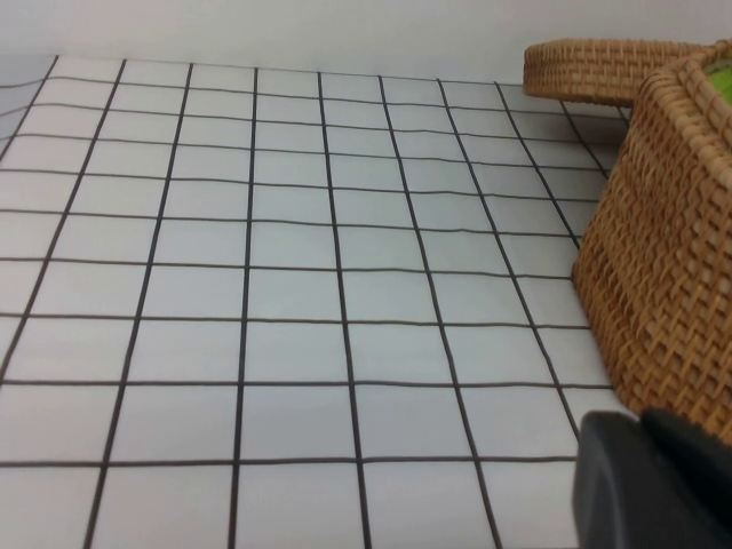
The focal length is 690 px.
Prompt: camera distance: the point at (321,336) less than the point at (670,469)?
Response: nope

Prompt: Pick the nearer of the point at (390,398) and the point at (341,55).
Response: the point at (390,398)

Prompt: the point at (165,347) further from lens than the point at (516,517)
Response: yep

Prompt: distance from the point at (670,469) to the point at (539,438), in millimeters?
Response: 297 mm

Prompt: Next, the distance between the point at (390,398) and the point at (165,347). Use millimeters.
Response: 129 mm

